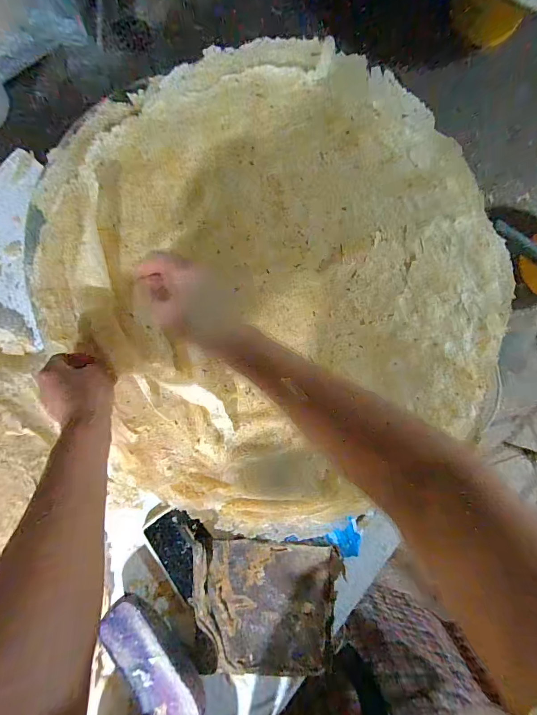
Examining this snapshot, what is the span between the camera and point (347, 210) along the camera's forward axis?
52.3 cm

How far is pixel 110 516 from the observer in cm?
48.2

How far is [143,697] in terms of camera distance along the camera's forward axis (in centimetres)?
41.8

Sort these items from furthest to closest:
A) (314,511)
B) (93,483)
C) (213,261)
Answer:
(213,261), (314,511), (93,483)

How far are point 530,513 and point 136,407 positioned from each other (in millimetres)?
1260

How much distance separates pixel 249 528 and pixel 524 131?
64.38 inches

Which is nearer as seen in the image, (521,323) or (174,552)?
(174,552)

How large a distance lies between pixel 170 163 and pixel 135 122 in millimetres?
71

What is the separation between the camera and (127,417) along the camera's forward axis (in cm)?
44.6

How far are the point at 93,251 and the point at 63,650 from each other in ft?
1.296

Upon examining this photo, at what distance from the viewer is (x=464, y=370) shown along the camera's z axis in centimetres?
48.8

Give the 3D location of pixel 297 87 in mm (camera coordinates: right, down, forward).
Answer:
(42, -393, 527)

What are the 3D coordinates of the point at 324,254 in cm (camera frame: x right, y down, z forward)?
(7.9, -14.6, 51.1)

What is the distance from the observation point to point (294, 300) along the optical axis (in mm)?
498

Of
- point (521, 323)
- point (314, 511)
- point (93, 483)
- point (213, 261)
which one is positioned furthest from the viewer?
point (521, 323)

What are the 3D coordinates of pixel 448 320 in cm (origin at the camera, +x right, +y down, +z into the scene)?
(25.2, -5.2, 50.4)

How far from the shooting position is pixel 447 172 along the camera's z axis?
1.789ft

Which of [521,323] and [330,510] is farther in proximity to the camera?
[521,323]

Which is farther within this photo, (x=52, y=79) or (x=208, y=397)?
(x=52, y=79)

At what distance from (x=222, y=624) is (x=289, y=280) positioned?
0.464m

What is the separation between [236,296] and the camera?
0.484 meters

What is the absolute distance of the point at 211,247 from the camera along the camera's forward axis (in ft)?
1.623

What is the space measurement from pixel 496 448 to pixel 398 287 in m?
1.039
